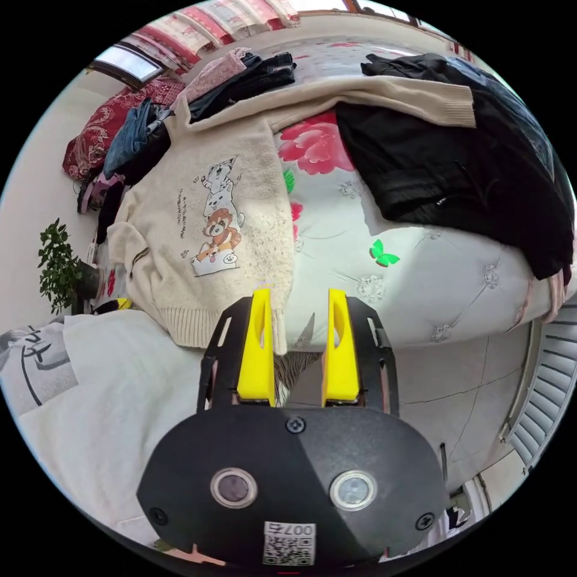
**Question:** how far away is the spot at pixel (x=312, y=246) from the camera in this shot
**Answer:** around 8.8 inches

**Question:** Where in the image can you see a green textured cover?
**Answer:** not in frame

**Question:** Where in the image do you see the bed, and how far from the camera (in inches)?
**Answer:** (x=421, y=276), 7.0 inches

**Question:** Let me know the depth of the spot at pixel (x=305, y=212).
**Answer:** around 9.0 inches

